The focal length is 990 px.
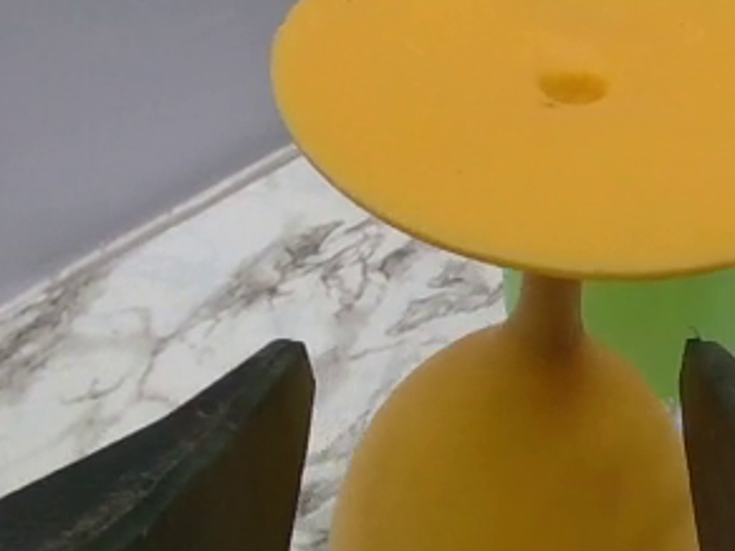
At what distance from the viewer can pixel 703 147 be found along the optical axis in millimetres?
107

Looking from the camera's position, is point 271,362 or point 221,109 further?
point 221,109

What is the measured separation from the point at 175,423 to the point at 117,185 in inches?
20.70

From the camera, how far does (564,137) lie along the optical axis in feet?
0.36

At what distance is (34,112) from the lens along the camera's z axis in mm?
563

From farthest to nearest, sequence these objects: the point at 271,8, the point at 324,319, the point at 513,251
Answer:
the point at 271,8
the point at 324,319
the point at 513,251

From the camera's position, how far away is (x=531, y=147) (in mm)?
109

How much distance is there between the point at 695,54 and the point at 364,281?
1.520 ft

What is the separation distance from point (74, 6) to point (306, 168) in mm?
178

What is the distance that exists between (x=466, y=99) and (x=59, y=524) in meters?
0.06

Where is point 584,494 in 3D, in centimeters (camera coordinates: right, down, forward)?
(3.4, 3.4, 15.2)

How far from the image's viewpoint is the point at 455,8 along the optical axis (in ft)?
0.42

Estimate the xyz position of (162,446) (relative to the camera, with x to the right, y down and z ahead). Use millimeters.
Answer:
(-21, 17, 108)

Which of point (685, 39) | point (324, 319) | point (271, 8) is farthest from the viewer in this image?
point (271, 8)

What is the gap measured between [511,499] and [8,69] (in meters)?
0.46

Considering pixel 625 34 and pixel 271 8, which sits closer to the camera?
pixel 625 34

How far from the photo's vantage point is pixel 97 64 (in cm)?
57.1

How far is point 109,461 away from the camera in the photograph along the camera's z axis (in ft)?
0.34

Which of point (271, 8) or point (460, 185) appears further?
point (271, 8)

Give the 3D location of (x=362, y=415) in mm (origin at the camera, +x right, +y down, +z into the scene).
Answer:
(-1, 70, 511)

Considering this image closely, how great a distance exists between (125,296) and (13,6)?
0.550 feet

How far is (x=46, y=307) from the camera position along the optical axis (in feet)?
1.97

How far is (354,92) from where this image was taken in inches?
4.63
